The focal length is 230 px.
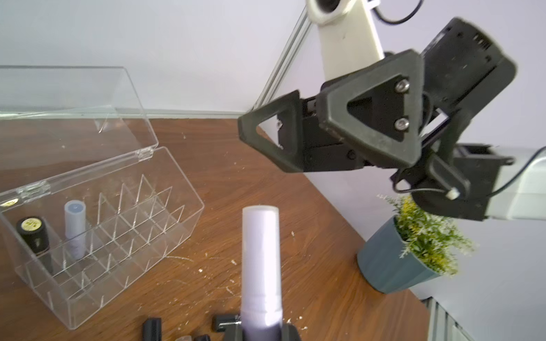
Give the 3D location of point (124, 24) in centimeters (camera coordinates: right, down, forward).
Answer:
(-25.4, -23.0, 41.1)

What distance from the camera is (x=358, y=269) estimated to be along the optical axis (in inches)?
20.18

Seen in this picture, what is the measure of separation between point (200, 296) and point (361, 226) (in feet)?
1.618

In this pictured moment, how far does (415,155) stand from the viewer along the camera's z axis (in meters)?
0.158

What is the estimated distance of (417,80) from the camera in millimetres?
159

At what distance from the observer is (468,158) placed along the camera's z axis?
0.224 meters

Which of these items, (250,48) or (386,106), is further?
(250,48)

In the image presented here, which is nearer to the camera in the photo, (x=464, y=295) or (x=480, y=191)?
(x=480, y=191)

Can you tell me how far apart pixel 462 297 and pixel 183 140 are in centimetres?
72.1

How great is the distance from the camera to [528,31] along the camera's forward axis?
1.494ft

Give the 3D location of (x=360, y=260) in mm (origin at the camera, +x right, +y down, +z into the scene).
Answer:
(193, 190, 515)

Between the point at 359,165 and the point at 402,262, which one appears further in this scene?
the point at 402,262

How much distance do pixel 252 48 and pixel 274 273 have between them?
0.642 meters

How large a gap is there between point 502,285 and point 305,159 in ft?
1.947

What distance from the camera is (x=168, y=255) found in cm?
31.1

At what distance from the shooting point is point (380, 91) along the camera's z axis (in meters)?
0.163

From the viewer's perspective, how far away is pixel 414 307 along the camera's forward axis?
52.8cm
